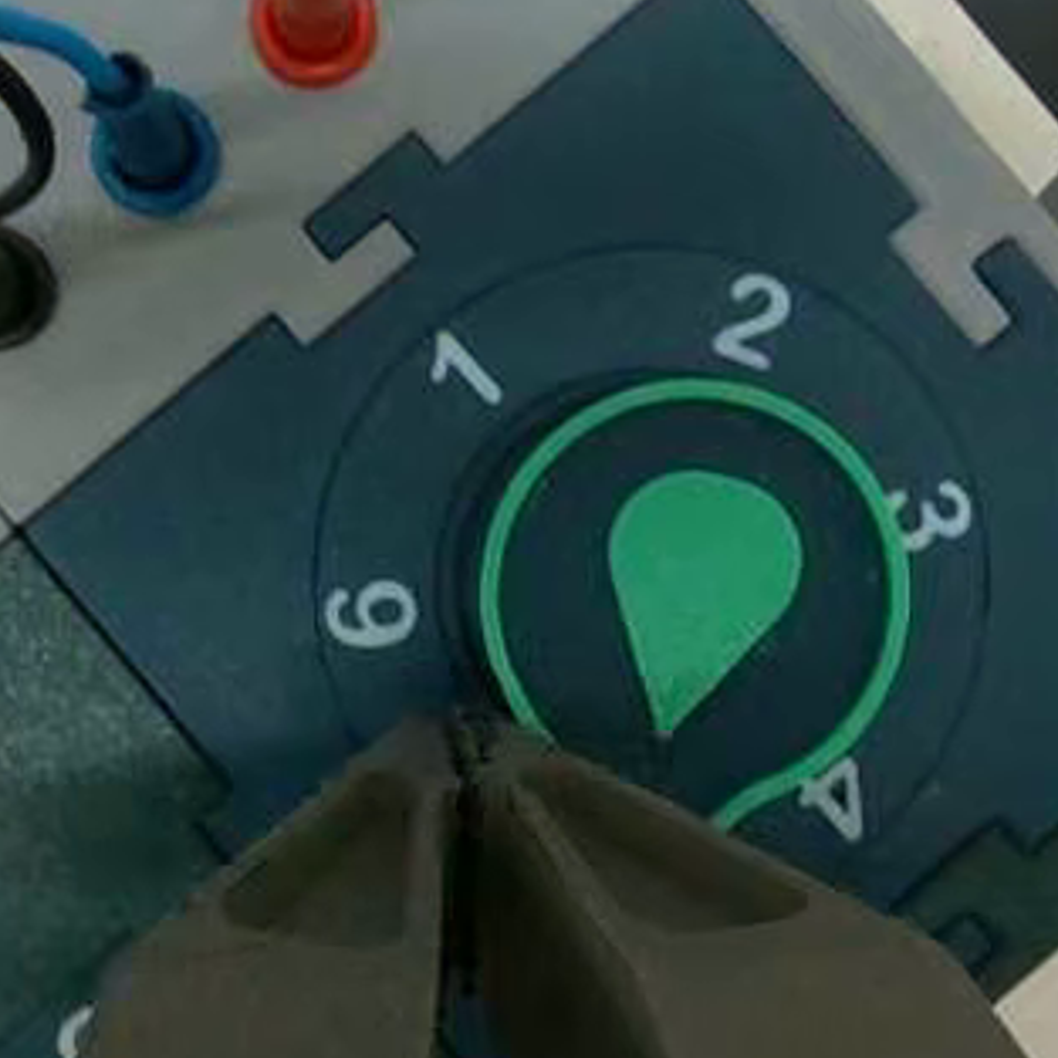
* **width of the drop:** 1.7 centimeters
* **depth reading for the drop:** 13.2 centimeters
